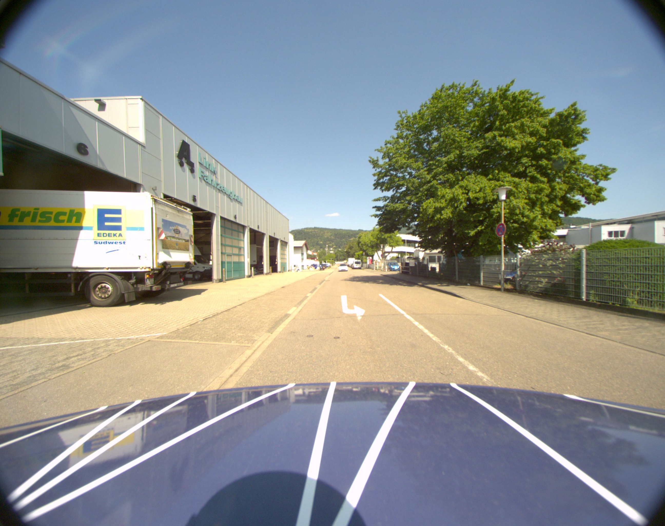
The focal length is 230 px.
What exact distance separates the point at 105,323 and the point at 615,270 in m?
13.9

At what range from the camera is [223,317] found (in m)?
6.99

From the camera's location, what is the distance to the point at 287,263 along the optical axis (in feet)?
124

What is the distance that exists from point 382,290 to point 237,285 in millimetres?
9496

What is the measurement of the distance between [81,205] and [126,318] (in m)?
3.72

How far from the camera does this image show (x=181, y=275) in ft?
30.0

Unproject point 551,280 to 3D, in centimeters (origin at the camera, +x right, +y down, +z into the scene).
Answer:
(830, 58, 889)

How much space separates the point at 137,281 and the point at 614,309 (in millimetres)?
14421

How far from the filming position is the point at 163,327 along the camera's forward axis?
577 centimetres

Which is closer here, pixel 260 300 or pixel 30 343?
pixel 30 343

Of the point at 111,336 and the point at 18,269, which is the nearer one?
the point at 111,336

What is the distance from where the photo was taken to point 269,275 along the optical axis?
26.9m

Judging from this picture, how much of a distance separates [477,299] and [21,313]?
52.1 feet

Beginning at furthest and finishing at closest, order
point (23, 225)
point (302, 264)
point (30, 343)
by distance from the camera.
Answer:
1. point (302, 264)
2. point (23, 225)
3. point (30, 343)

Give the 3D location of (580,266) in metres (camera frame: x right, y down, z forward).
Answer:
(7.60, 0.05, 7.20)

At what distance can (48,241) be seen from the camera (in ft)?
23.0

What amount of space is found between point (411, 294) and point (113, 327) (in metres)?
11.2

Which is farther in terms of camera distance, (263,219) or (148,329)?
(263,219)

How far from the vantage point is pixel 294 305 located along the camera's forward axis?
9185 mm

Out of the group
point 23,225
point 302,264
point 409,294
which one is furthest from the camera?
point 302,264

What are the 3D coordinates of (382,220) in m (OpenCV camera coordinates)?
(3.21, -2.96, 15.30)

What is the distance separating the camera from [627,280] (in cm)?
612

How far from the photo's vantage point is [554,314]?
6.86 metres
